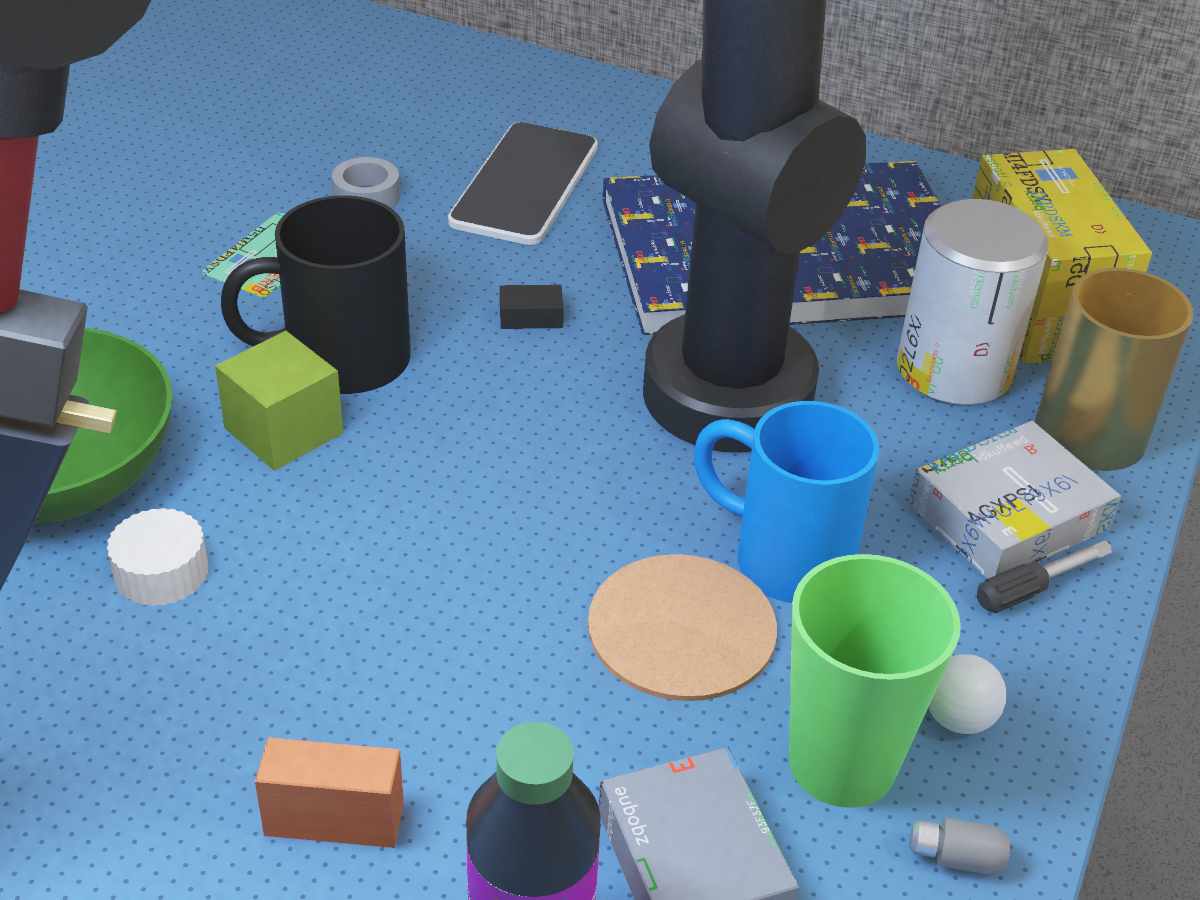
- Depth reading at point (935, 375)?
a) 188.9 centimeters b) 100.7 centimeters c) 354.1 centimeters
- b)
- I'd like to know the distance between the coaster located at (682, 627) and the mug located at (788, 503).
a) 3.7 centimeters b) 13.8 centimeters c) 5.8 centimeters d) 8.9 centimeters
- d)
- What's the distance to the box located at (1013, 499) from the camera position?
a) 189.8 centimeters b) 91.8 centimeters c) 811.4 centimeters d) 392.4 centimeters
- b)
- Is it point (661, 63) or point (906, 465) that's closer to the camera?
a) point (661, 63) b) point (906, 465)
- b)
- Estimate depth: the mug located at (788, 503).
a) 332.9 centimeters b) 84.4 centimeters c) 167.7 centimeters d) 42.5 centimeters
- b)
- Work out how far the coaster located at (682, 627) is from the camera's viewpoint.
a) 86.9 centimeters b) 154.6 centimeters
- a)
- Distance from camera to point (1183, 198) minus distance to point (1130, 447): what is it?
a) 29.9 centimeters b) 16.4 centimeters
- a)
- Range to point (482, 564)?
a) 53.1 centimeters b) 90.3 centimeters
- b)
